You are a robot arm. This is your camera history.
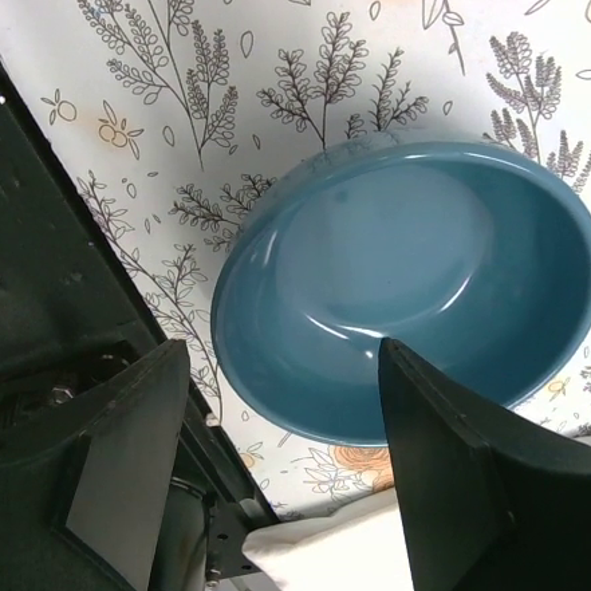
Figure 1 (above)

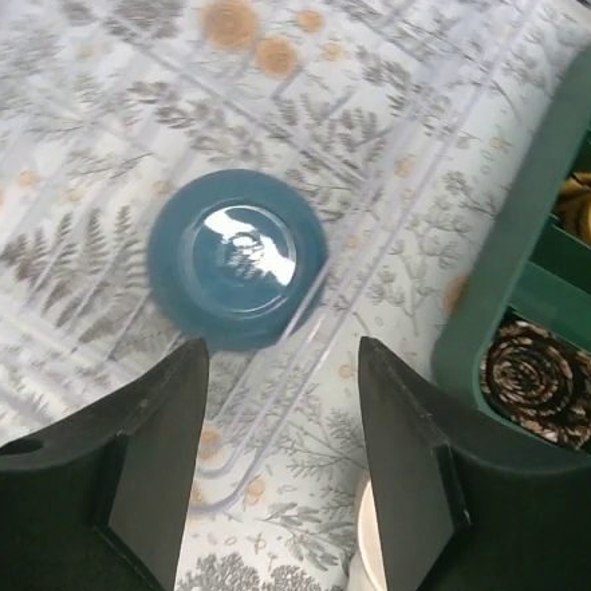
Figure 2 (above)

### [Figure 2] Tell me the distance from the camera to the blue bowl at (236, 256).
Roughly 29.9 centimeters.

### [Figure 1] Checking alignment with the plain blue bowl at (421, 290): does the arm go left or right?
Right.

